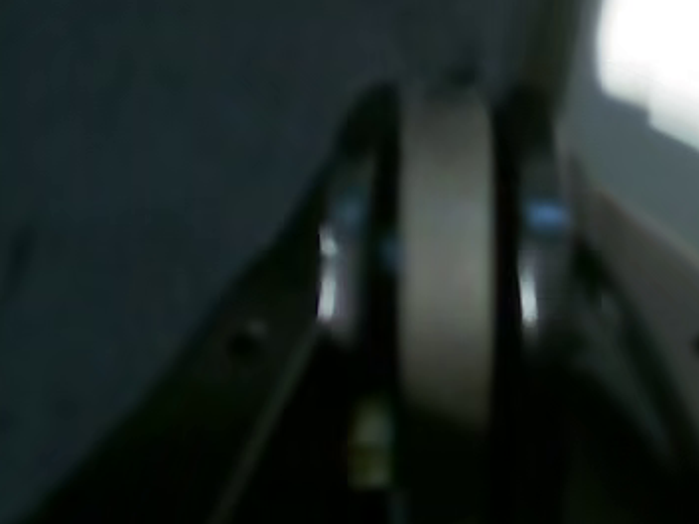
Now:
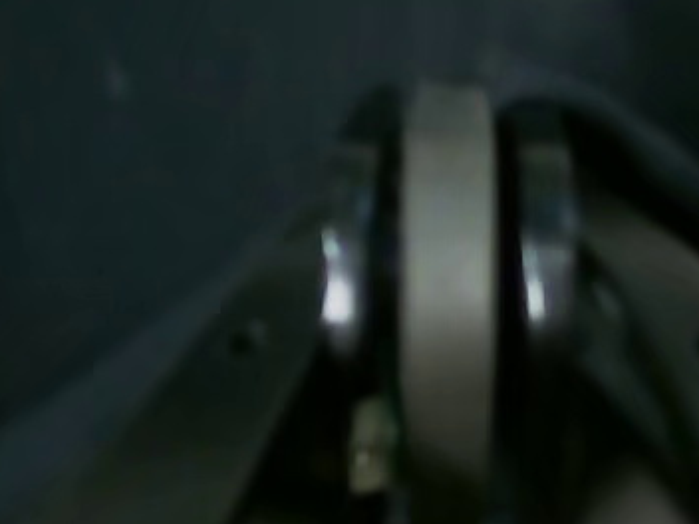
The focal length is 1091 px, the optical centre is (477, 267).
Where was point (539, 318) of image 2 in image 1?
on the gripper
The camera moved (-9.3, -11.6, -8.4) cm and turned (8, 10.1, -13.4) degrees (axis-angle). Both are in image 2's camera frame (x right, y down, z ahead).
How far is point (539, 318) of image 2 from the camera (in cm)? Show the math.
In image 1: it moves with the camera, so can't triangulate
Depth ≈ 9.3 cm
